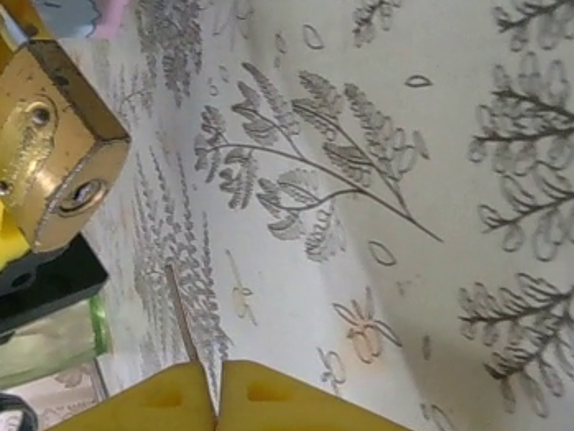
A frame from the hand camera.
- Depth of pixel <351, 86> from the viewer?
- roughly 9.8 centimetres
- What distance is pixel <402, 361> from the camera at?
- roughly 9.8 centimetres
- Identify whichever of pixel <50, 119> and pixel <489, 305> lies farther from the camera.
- pixel <50, 119>
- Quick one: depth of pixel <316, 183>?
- roughly 11.4 centimetres
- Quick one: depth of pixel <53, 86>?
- roughly 10.3 centimetres
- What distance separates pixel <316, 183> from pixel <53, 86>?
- roughly 4.8 centimetres
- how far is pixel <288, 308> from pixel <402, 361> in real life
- roughly 4.1 centimetres
